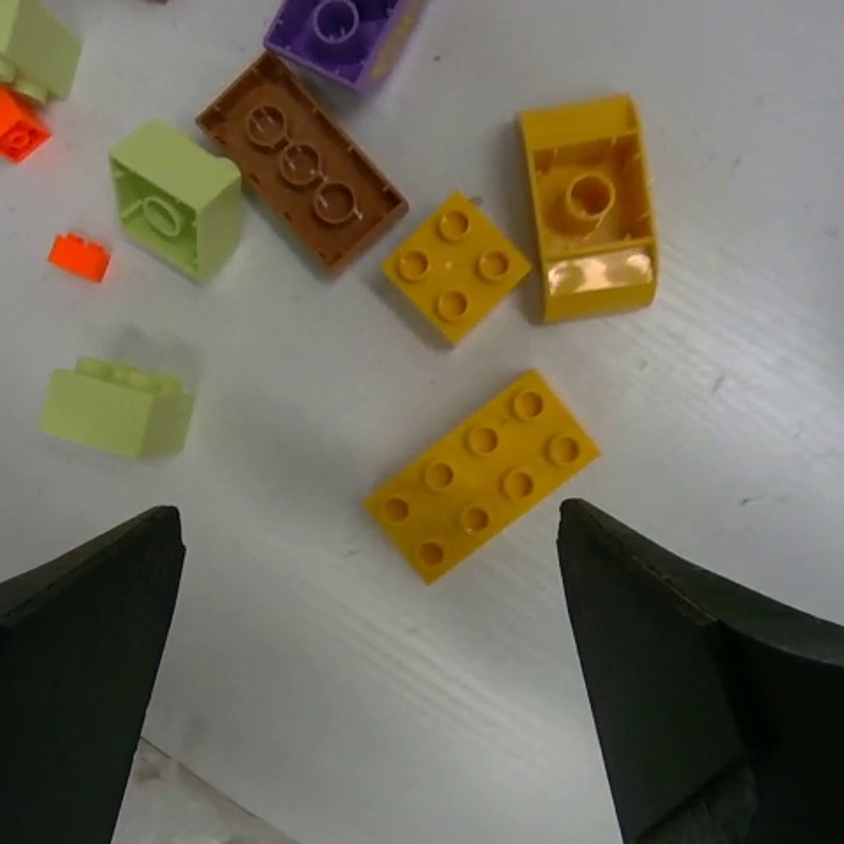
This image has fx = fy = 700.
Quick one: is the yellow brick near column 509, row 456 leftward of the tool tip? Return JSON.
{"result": false}
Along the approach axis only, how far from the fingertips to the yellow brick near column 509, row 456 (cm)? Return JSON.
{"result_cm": 4.0}
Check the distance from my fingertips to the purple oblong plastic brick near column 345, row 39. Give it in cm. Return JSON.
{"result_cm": 13.8}
